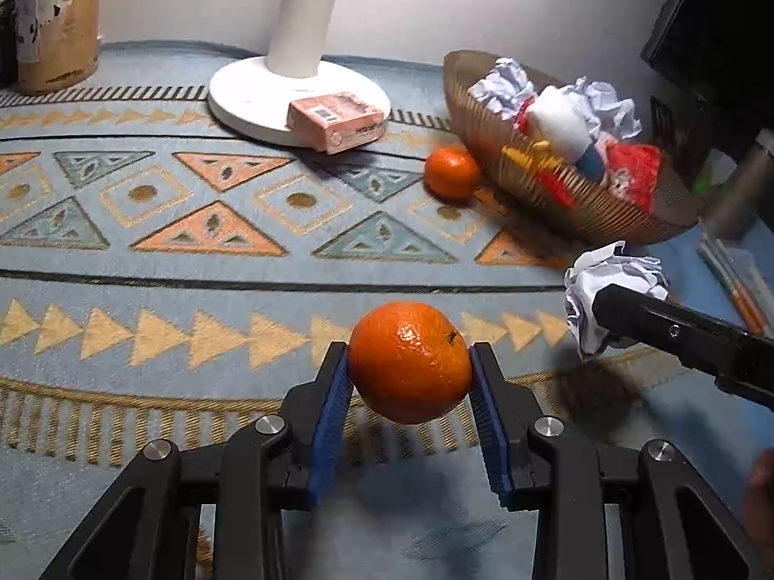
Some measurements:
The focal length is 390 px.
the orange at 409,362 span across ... 3.4 centimeters
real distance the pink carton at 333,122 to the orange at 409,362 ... 17.6 centimeters
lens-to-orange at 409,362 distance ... 9.9 centimeters
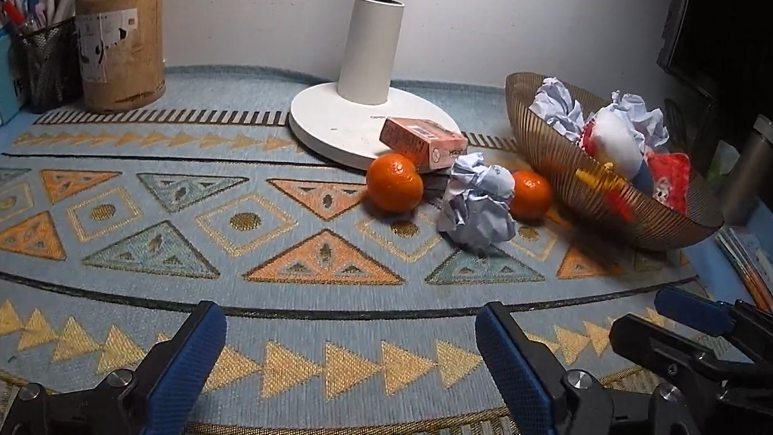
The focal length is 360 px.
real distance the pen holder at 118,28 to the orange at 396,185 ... 28.1 centimeters
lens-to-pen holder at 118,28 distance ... 24.4 centimeters
